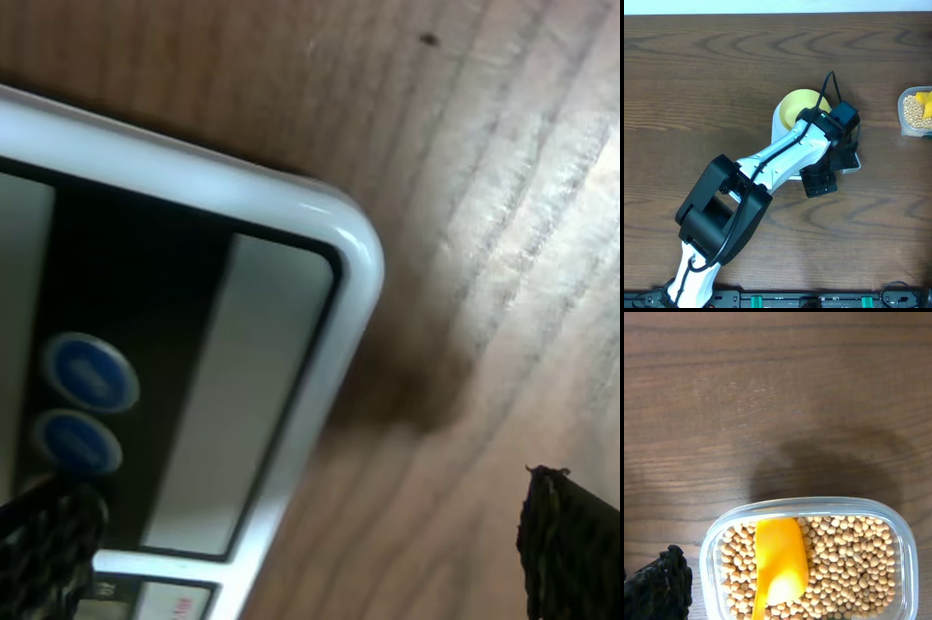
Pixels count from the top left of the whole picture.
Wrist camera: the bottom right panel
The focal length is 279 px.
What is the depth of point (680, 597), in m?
0.091
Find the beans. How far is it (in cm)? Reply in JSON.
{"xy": [845, 563], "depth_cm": 22.3}
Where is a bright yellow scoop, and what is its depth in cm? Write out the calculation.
Location: (779, 560)
Endpoints: (779, 603), (783, 519)
Apparent span = sqrt((783 - 779)^2 + (603 - 519)^2) = 84 px
True span: about 5.9 cm
Depth = focal length * true span / apparent span = 279 * 5.9 / 84 = 19.6 cm
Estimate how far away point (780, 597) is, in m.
0.194
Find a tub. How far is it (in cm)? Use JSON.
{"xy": [905, 543], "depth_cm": 19.9}
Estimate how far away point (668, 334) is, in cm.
25.4
